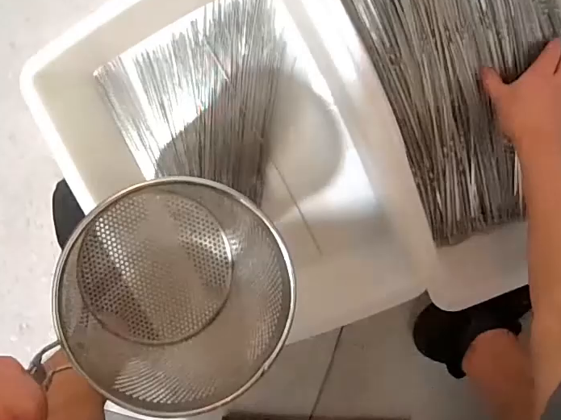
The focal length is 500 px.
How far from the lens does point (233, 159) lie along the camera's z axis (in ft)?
1.996

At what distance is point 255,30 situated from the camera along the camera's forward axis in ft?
1.829

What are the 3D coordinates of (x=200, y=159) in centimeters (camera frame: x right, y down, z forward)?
(-9.8, -6.3, 61.0)

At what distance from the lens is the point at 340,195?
0.616 m

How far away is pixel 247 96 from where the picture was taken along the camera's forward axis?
584 mm

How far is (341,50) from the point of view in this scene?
17.76 inches

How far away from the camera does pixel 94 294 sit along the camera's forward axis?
0.425 metres

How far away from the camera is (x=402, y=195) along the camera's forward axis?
505mm

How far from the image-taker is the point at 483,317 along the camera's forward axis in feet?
1.924

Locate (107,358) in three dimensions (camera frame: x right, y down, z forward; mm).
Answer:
(-156, 137, 421)

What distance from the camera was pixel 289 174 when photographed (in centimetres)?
61.3

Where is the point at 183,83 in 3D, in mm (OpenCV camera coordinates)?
(-115, -156, 586)
